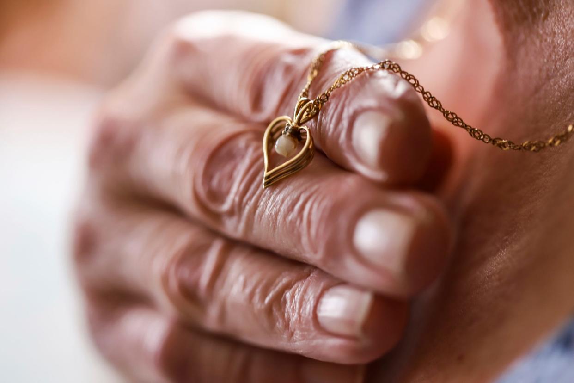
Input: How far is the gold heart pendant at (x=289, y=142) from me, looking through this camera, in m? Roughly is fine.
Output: 0.16
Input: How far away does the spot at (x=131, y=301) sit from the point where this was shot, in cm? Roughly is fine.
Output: 24
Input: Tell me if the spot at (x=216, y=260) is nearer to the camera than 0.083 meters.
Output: No.
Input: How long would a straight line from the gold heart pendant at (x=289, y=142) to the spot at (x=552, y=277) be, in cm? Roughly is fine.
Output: 6
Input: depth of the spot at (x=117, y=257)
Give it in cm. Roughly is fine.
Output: 23
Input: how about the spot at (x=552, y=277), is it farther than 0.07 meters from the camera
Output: Yes.
